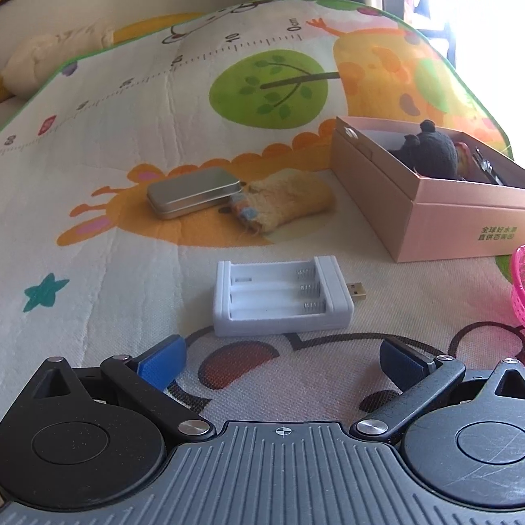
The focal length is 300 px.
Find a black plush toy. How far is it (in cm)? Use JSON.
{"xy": [431, 153], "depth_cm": 27.3}
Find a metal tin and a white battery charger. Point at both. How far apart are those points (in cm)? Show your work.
Metal tin: pixel (194, 192), depth ~ 26.7 cm
White battery charger: pixel (282, 299), depth ~ 17.6 cm
Offset in the image plane ~ 12.0 cm
Depth offset = 26.7 - 17.6 = 9.1 cm
Straight-line distance = sqrt(offset in the image plane**2 + depth offset**2) = sqrt(12.0**2 + 9.1**2) = 15.1 cm
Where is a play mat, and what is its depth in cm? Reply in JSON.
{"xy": [99, 250], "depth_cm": 22.4}
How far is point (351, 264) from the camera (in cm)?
21.6
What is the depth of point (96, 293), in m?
0.18
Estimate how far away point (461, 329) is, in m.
0.17
